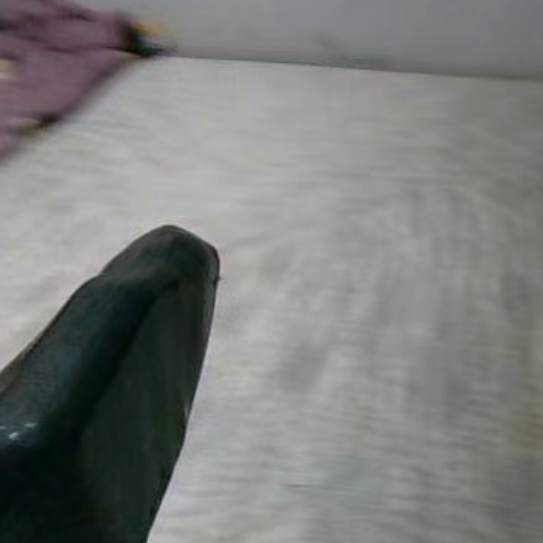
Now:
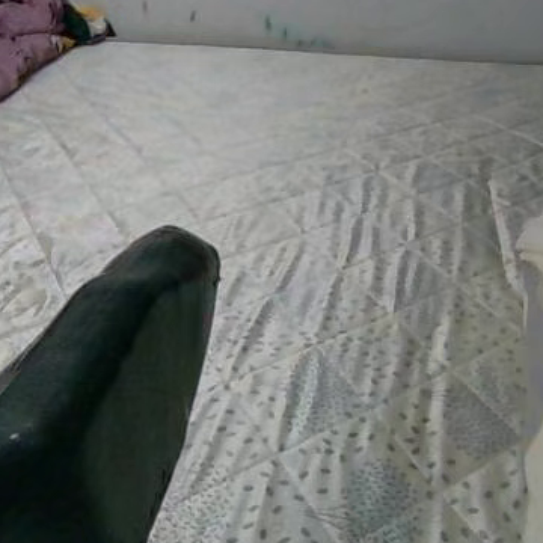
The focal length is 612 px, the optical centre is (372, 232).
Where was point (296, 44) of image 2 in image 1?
[352, 62]
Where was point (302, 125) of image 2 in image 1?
[369, 139]
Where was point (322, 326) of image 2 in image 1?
[423, 329]
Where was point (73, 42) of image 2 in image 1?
[134, 57]
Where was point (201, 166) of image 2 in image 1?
[278, 176]
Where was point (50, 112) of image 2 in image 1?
[122, 123]
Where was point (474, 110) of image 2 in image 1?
[533, 128]
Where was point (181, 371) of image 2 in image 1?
on the gripper
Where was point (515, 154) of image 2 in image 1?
out of view
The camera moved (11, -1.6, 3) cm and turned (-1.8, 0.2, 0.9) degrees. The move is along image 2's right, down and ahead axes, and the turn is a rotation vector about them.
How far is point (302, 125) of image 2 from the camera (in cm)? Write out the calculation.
In image 1: (369, 139)
Lens distortion: small
With the camera's turn undone = (369, 139) rotated by (1.8, -0.2, -0.9) degrees = (365, 119)
Parallax in x = 365 - 302 = 63 px
Pixels from centre = 365 - 372 = -7 px
Depth = (focal length × move right - pixels from centre × move ahead) / parallax = (612 × 11 - (-7) × 3) / 63 = (6732 - (-21)) / 63 = 6753 / 63 = 107.2 cm
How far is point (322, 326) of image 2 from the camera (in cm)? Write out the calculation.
In image 1: (423, 329)
Lens distortion: small
With the camera's turn undone = (423, 329) rotated by (1.8, -0.2, -0.9) degrees = (422, 309)
Parallax in x = 422 - 322 = 100 px
Pixels from centre = 422 - 372 = 50 px
Depth = (focal length × move right - pixels from centre × move ahead) / parallax = (612 × 11 - 50 × 3) / 100 = (6732 - 150) / 100 = 6582 / 100 = 65.8 cm
